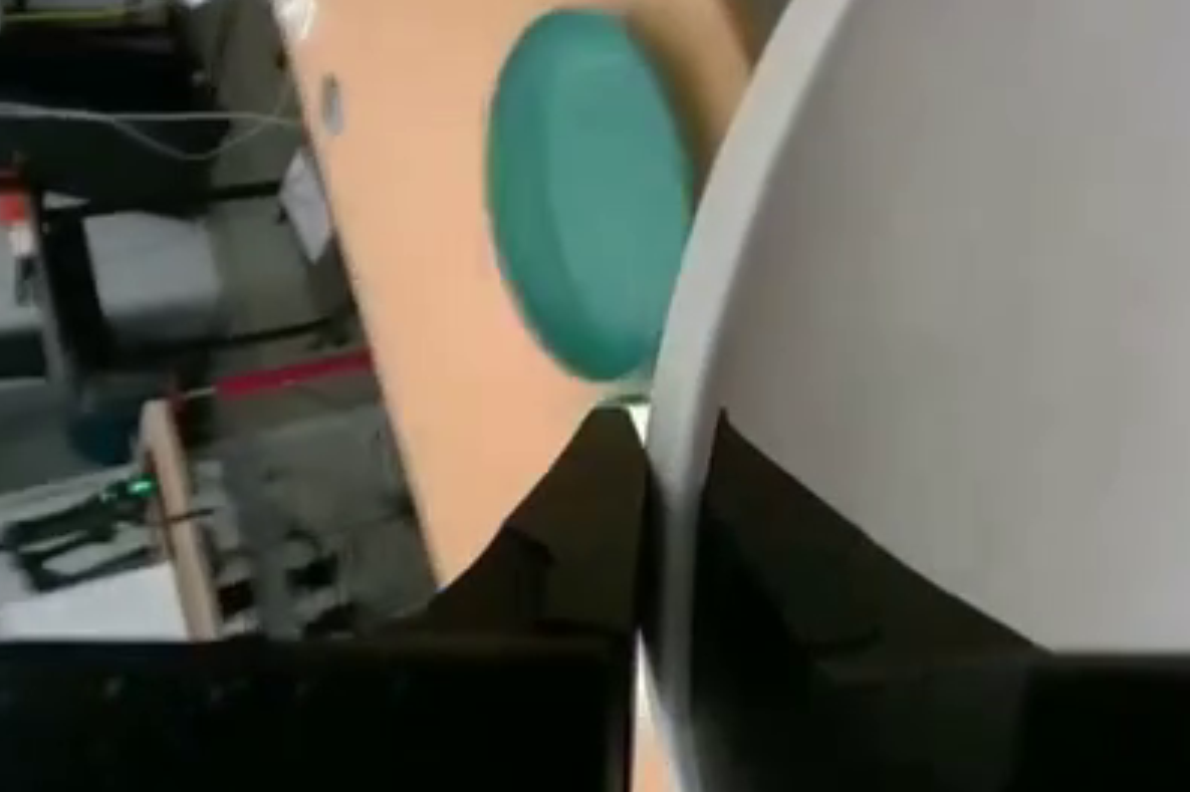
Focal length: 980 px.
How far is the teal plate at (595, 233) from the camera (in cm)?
65.4
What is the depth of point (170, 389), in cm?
304.8
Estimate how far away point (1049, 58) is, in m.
0.116
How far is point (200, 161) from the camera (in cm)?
360.9
